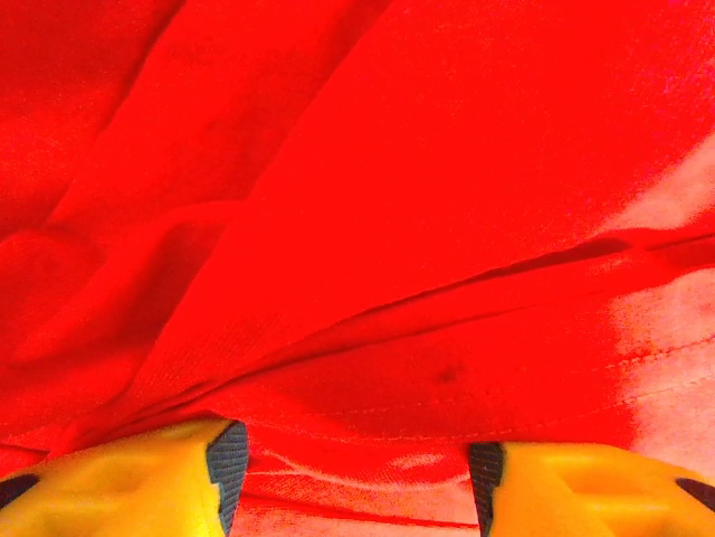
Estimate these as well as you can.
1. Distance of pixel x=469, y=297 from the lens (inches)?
About 3 inches
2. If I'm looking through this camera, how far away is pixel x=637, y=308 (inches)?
About 3 inches
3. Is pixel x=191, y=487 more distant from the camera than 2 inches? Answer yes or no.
Yes
